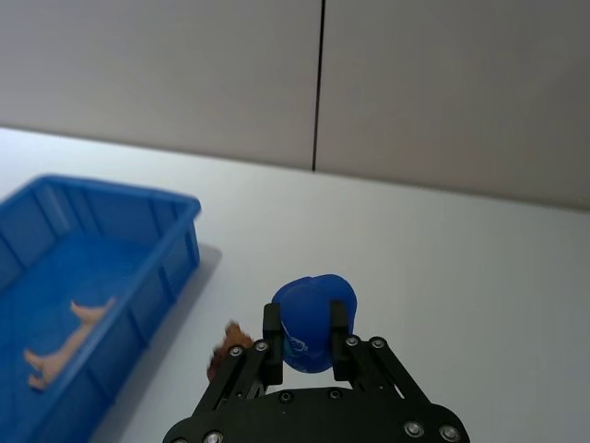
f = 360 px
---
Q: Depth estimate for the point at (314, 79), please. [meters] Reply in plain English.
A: In this image, the depth of the point at (314, 79) is roughly 0.436 m.
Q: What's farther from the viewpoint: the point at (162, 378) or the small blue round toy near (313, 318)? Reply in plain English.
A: Between the small blue round toy near (313, 318) and the point at (162, 378), the one that lies farther from the camera is the point at (162, 378).
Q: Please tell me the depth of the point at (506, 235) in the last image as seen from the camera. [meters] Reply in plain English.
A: The camera is separated from the point at (506, 235) in the last image by 0.415 m.
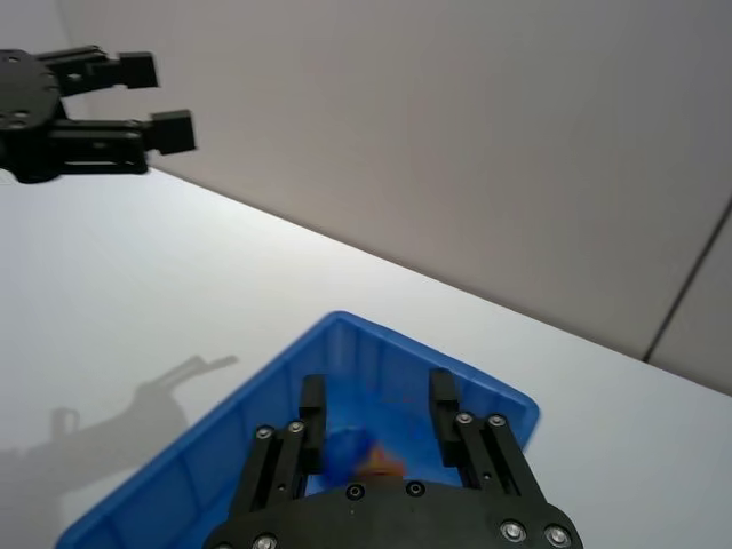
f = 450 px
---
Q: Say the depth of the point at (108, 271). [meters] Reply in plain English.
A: The z-distance from the camera to the point at (108, 271) is 0.523 m.
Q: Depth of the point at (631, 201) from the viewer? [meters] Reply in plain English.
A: Measured from the camera, the point at (631, 201) is 0.391 m away.
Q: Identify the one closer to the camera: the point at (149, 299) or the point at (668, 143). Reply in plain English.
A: Of the point at (149, 299) and the point at (668, 143), the one in front from the camera's view is the point at (668, 143).
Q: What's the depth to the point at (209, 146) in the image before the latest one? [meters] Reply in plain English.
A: The camera depth at the point at (209, 146) in the image before the latest one is 0.530 m.
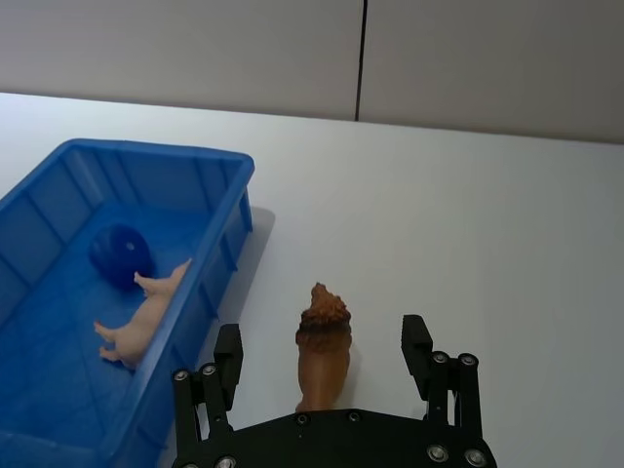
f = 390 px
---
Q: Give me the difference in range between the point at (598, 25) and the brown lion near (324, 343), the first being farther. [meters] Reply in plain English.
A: Taking the brown lion near (324, 343) as the reference, the point at (598, 25) is farther away by 0.145 m.
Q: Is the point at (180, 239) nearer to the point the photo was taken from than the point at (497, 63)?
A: Yes
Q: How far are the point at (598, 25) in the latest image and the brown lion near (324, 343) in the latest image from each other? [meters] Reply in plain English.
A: In the real scene, the point at (598, 25) in the latest image and the brown lion near (324, 343) in the latest image are separated by 0.405 m, point to point.
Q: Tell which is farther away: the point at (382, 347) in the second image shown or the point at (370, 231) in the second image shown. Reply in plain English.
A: Between the point at (382, 347) in the second image shown and the point at (370, 231) in the second image shown, the more distant from the lens is the point at (370, 231) in the second image shown.
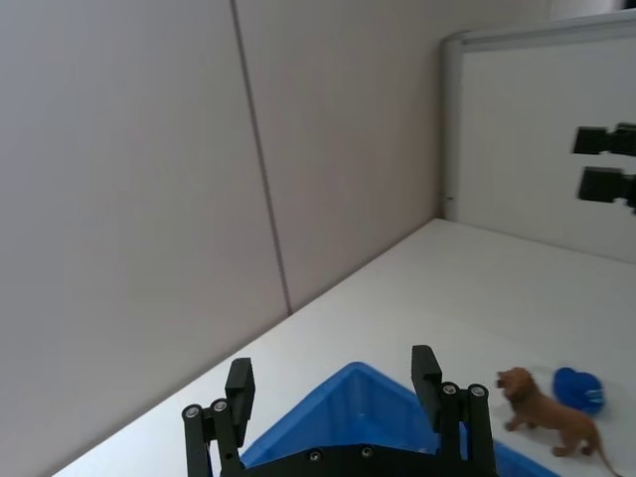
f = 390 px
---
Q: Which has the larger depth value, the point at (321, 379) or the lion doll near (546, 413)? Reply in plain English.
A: For the point at (321, 379) versus the lion doll near (546, 413), the deeper object is the point at (321, 379).
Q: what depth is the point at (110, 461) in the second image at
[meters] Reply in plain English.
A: The distance between the camera and the point at (110, 461) in the second image comes out to 0.349 m.
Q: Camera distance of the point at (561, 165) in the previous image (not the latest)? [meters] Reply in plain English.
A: The camera depth at the point at (561, 165) in the previous image (not the latest) is 0.418 m.
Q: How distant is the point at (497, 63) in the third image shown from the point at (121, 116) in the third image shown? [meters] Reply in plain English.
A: The 3D distance between the point at (121, 116) in the third image shown and the point at (497, 63) in the third image shown comes to 0.457 m.
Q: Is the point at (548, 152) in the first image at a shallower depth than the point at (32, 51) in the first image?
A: Yes
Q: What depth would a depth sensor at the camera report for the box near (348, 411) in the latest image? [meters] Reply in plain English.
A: Judging by eye, the box near (348, 411) in the latest image is 0.388 m from the camera.
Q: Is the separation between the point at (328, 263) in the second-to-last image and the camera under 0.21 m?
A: No
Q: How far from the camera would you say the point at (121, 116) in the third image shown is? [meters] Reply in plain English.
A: The point at (121, 116) in the third image shown lies at roughly 0.497 m from the camera.
